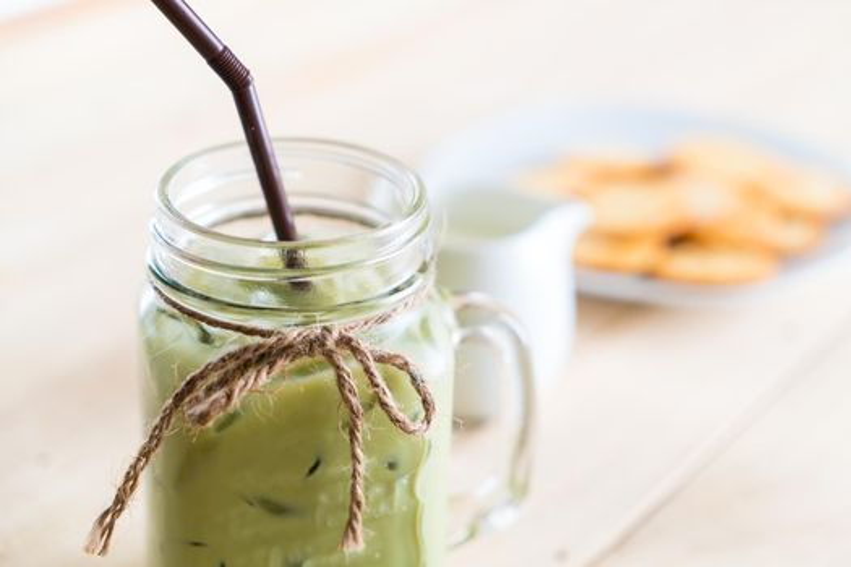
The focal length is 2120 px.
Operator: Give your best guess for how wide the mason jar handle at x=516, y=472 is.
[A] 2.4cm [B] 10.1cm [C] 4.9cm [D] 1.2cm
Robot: A
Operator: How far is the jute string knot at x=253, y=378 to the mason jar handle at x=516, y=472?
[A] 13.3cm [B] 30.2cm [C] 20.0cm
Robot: A
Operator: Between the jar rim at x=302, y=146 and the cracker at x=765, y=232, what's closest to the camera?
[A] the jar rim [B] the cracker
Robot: A
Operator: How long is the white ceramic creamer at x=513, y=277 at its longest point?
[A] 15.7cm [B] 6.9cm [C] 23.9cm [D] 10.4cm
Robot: B
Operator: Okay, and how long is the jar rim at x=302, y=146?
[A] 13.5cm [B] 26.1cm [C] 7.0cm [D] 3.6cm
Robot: C
